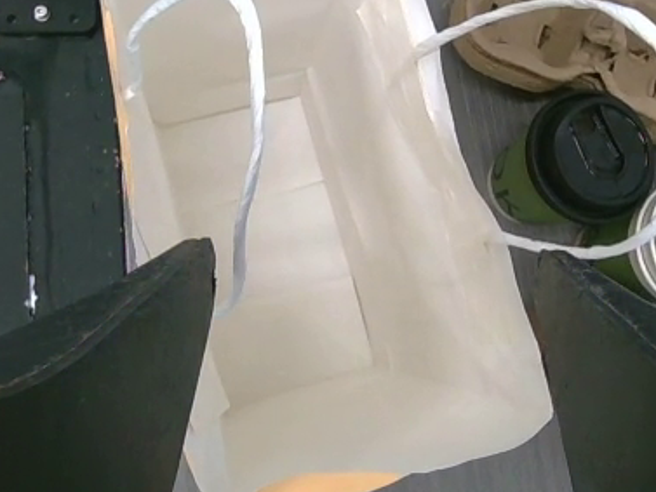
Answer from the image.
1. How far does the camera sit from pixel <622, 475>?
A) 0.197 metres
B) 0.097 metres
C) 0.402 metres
B)
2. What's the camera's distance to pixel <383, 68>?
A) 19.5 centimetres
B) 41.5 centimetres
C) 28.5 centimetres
C)
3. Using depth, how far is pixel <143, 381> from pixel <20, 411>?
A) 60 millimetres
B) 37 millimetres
B)
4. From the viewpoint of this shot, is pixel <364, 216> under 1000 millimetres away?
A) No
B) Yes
B)
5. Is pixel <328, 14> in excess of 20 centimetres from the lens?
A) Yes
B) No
A)
